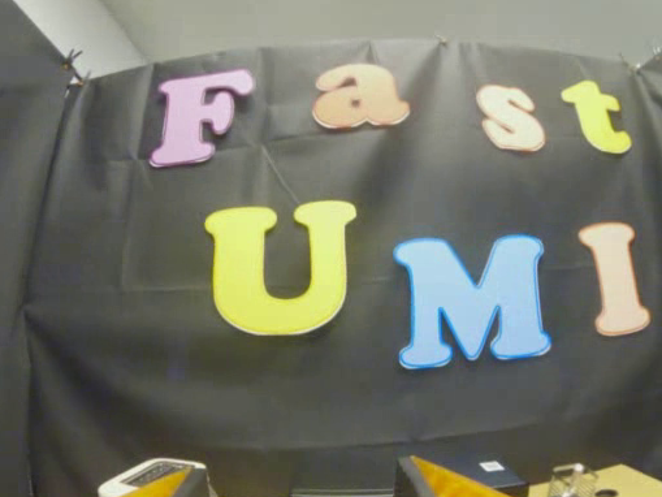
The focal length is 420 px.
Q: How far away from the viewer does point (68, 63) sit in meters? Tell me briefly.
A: Roughly 1.17 m from the viewpoint.
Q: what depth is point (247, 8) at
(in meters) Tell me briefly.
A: Estimated at 2.21 m.
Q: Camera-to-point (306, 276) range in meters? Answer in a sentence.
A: I'd estimate 0.93 m.
